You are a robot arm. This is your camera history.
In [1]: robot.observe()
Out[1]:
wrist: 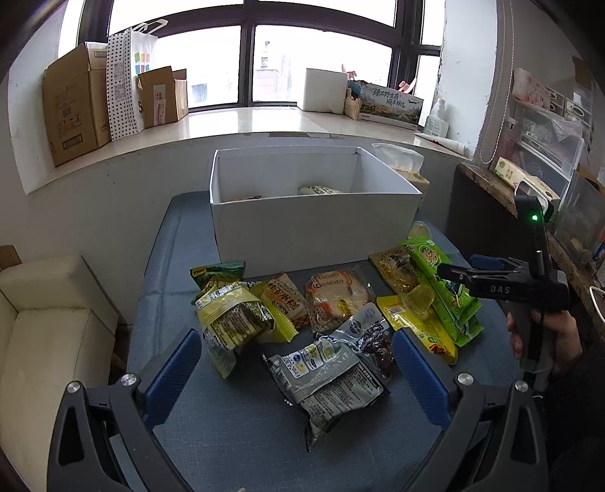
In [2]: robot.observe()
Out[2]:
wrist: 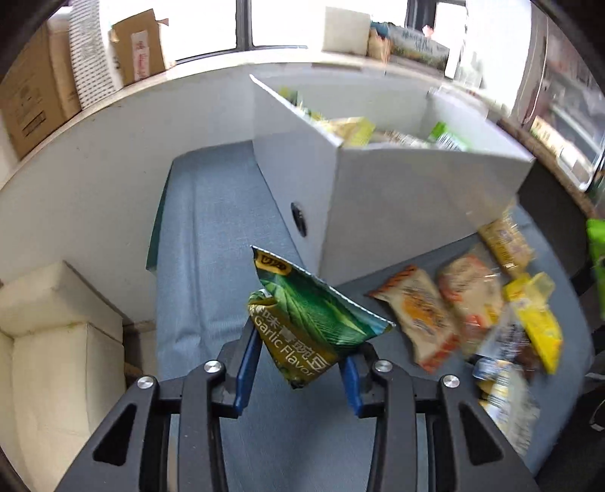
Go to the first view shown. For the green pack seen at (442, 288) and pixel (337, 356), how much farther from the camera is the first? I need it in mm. 48 millimetres, approximately.
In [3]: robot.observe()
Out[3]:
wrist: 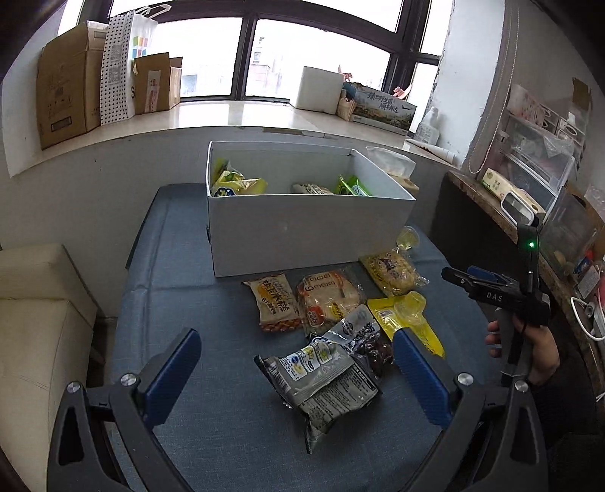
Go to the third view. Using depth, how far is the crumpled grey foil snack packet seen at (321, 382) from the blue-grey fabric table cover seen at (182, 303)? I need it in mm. Roughly 187 millimetres.
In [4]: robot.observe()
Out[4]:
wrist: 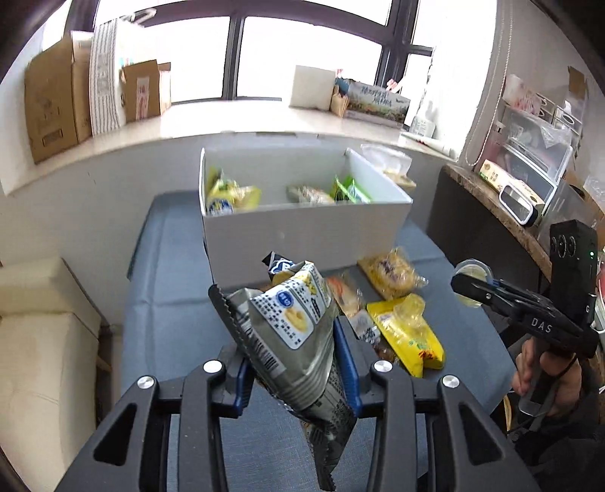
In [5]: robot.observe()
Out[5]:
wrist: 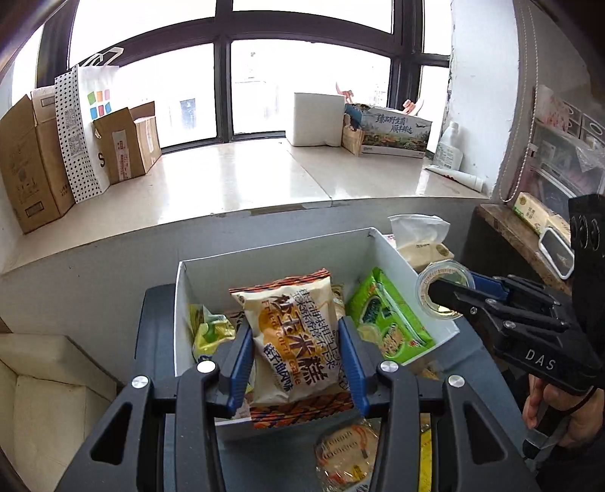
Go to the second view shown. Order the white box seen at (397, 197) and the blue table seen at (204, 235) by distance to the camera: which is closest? It looks like the white box is nearer.
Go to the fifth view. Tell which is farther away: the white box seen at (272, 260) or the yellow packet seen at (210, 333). I'd go with the white box.
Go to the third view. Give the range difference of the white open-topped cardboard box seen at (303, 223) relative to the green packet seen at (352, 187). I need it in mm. Looks like -157 millimetres.
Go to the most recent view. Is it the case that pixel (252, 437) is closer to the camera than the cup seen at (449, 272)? No.
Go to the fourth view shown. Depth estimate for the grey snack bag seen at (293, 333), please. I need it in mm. I'd estimate 83 millimetres.
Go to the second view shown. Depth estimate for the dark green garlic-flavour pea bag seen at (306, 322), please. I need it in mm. Looks like 93 millimetres.
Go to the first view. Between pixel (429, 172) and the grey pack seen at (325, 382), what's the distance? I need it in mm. My estimate is 681 millimetres.
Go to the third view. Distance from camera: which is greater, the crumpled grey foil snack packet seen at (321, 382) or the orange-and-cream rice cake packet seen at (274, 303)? That would be the orange-and-cream rice cake packet.
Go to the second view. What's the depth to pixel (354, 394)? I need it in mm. Roughly 72 millimetres.
